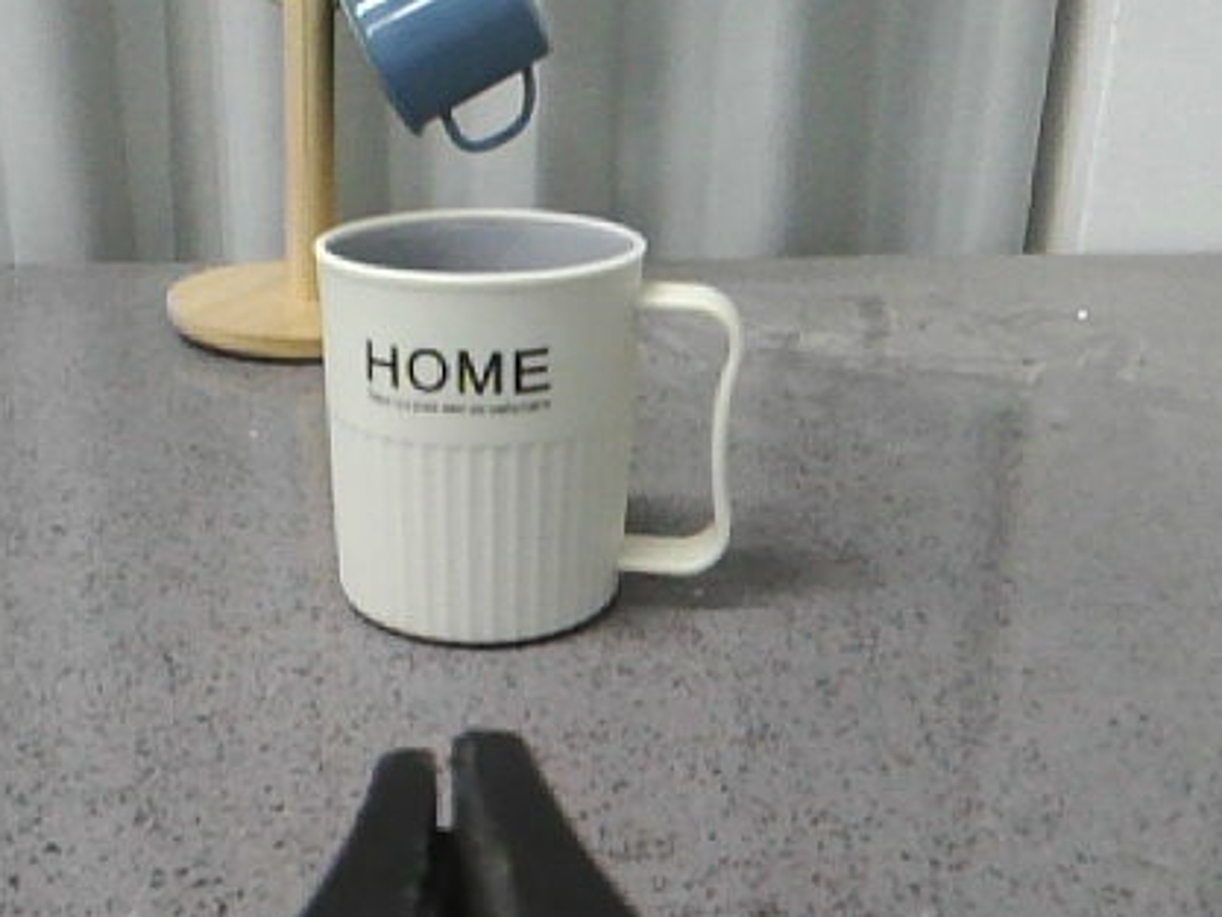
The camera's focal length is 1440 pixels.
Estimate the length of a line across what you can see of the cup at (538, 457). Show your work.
Real span: about 11.8 cm
Edge pixels: (523, 211), (550, 632)
Span in pixels = sqrt((550 - 523)^2 + (632 - 211)^2) = 422 px
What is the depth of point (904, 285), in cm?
72.1
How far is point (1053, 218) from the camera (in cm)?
80.1
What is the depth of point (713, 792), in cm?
30.7
